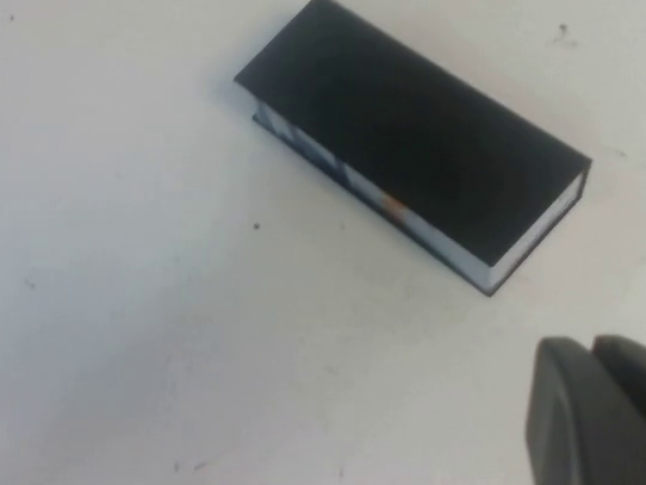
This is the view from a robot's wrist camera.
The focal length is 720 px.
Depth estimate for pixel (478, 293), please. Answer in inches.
Roughly 13.7 inches from the viewpoint.
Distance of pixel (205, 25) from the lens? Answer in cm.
Somewhere near 47.7 centimeters.
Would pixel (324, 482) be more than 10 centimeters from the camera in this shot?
Yes
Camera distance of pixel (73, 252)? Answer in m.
Depth: 0.419 meters.
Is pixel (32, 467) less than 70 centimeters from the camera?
Yes
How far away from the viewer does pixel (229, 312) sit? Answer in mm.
Pixel (229, 312) sits about 379 millimeters away.
